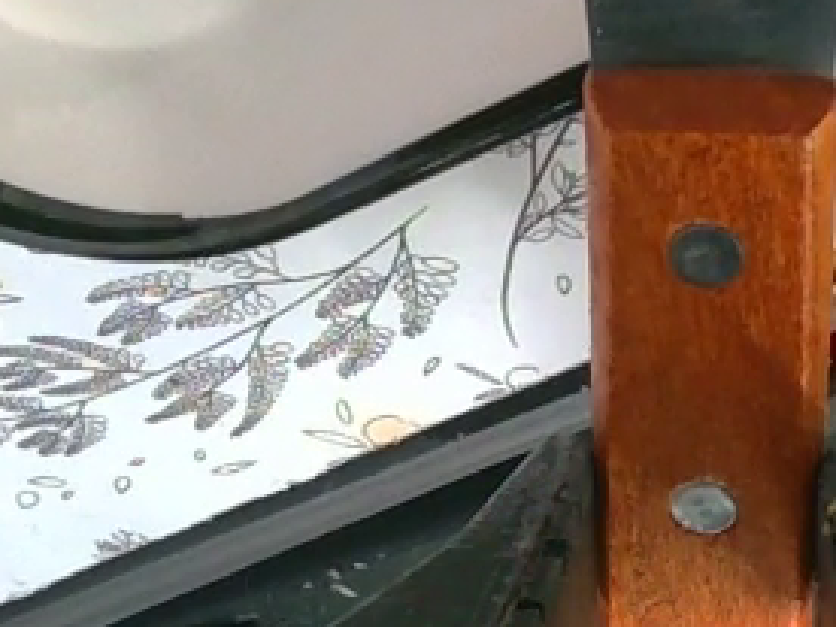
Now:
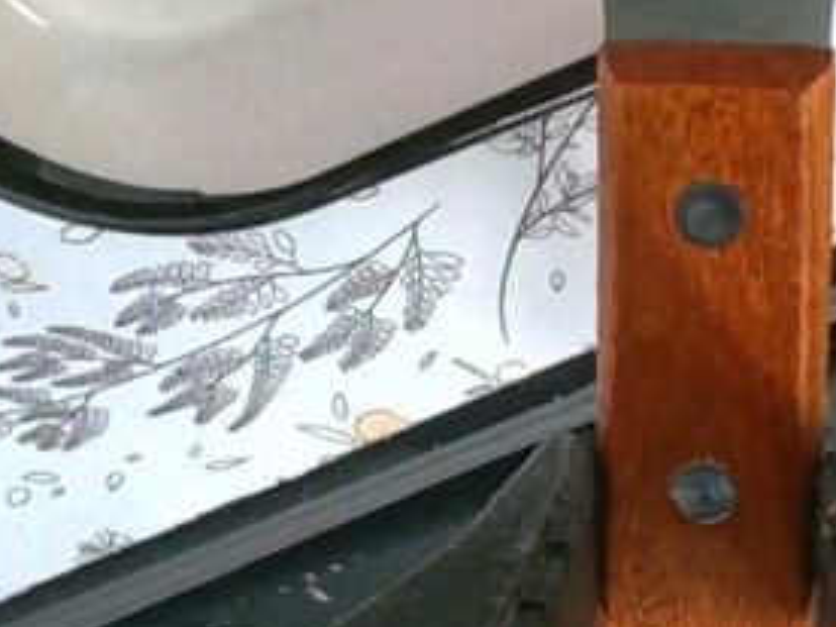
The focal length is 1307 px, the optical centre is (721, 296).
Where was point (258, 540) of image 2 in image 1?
[275, 537]
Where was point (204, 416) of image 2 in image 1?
[204, 422]
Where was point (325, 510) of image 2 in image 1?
[338, 508]
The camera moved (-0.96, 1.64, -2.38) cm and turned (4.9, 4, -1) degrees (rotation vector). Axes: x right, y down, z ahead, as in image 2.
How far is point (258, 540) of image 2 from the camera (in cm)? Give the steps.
Match in image 1: (275, 537)
Lens distortion: small
Without the rotation = (275, 537) rotated by (-4.9, -4, 1) degrees = (155, 654)
Disparity in y = 654 − 540 = 114 px
Pixels from centre = 654 − 296 = 358 px
Depth = (focal length × move down − pixels from centre × move ahead) ÷ disparity = (1307 × 1.64 − 358 × (-2.38)) ÷ 114 = (2143.48 − (-852.04)) ÷ 114 = 2995.52 ÷ 114 = 26.3 cm
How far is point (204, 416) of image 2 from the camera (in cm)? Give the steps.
Match in image 1: (204, 422)
Lens distortion: small
Without the rotation = (204, 422) rotated by (-4.9, -4, 1) degrees = (85, 532)
Disparity in x = 85 − 204 = -119 px
Pixels from centre = 85 − 721 = -636 px
Depth = (focal length × move right − pixels from centre × move ahead) ÷ disparity = (1307 × (-0.96) − (-636) × (-2.38)) ÷ (-119) = (-1254.72 − 1513.68) ÷ (-119) = -2768.4 ÷ (-119) = 23.3 cm
